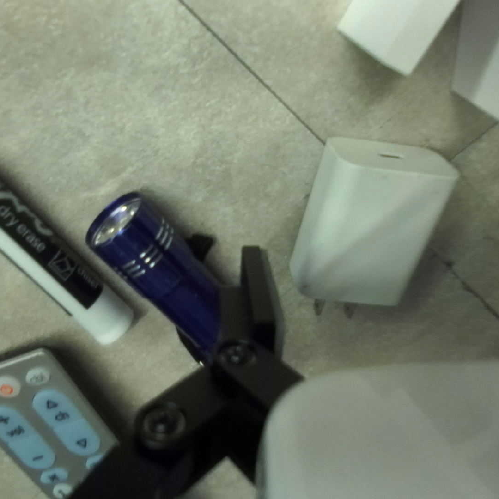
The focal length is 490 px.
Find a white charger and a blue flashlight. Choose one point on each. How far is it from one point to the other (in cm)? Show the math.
White charger: at (369, 226), depth ≈ 15.8 cm
Blue flashlight: at (153, 264), depth ≈ 16.4 cm
Difference across the image ≈ 7.1 cm
Depth difference = 16.4 - 15.8 = 0.6 cm
Straight-line distance = √(difference across the image² + depth difference²) = √(7.1² + 0.6²) = 7.1 cm
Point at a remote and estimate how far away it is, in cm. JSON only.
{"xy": [33, 416], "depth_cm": 21.0}
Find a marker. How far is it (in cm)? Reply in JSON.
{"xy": [15, 236], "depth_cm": 16.4}
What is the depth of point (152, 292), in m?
0.169
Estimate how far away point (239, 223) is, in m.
0.186
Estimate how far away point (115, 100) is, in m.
0.158
